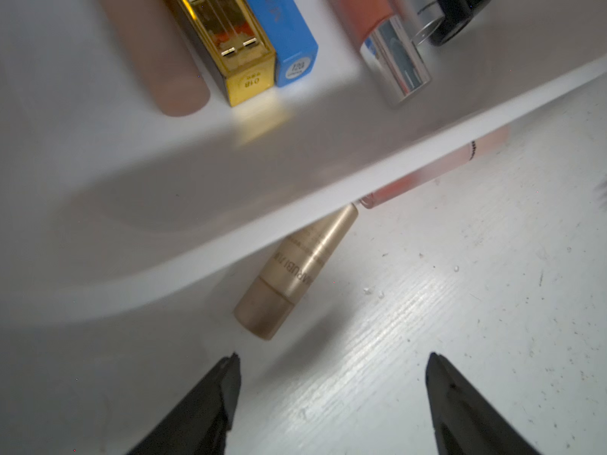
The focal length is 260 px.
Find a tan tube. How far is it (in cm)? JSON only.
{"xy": [142, 19], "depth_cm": 9.3}
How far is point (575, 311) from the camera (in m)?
0.173
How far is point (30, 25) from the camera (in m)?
0.097
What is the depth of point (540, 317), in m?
0.164
